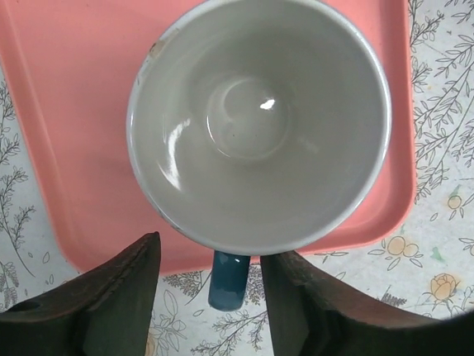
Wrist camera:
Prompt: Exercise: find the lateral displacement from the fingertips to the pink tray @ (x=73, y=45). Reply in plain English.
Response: The lateral move that lines the hand up with the pink tray @ (x=73, y=45) is 8.0 cm left.

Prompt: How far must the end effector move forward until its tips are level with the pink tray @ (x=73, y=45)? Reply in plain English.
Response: To be level with the pink tray @ (x=73, y=45), the gripper must still advance 11.9 cm.

